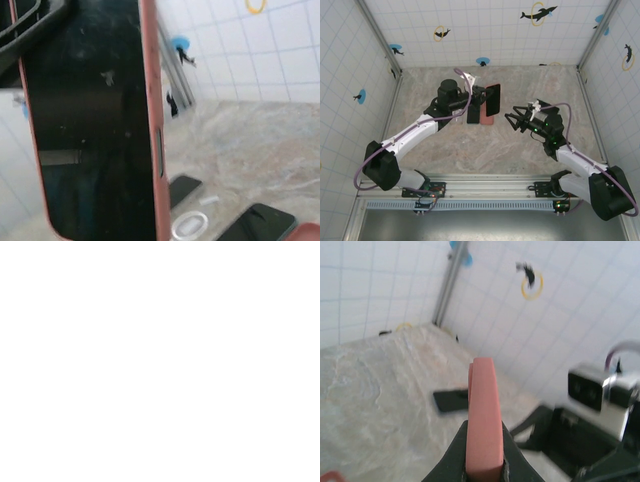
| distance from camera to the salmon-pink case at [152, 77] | 129 millimetres. |
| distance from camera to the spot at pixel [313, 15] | 562 millimetres. |
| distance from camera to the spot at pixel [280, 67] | 666 millimetres. |
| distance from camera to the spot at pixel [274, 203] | 418 millimetres. |
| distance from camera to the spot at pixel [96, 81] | 139 millimetres. |
